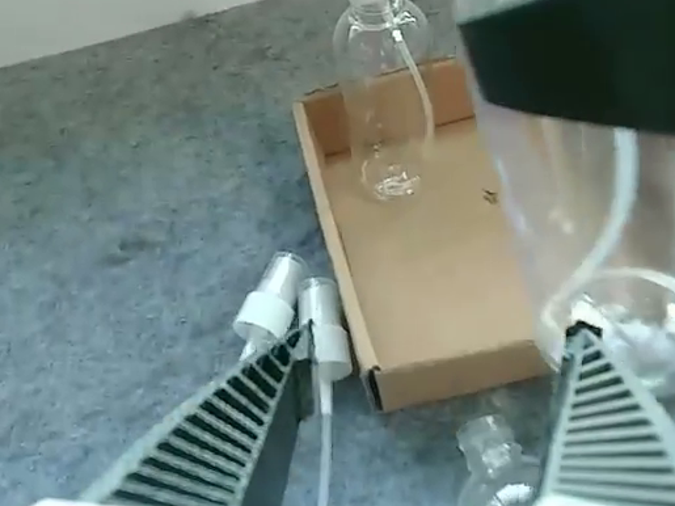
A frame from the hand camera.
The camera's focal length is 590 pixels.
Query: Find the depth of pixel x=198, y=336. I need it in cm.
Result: around 27 centimetres
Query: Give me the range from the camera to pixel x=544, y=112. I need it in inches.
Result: around 3 inches
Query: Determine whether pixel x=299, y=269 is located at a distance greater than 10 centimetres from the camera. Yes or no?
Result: yes
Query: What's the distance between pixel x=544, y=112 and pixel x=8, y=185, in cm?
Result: around 35 centimetres
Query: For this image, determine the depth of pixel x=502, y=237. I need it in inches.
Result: around 11 inches
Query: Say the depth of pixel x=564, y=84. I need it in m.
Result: around 0.08 metres
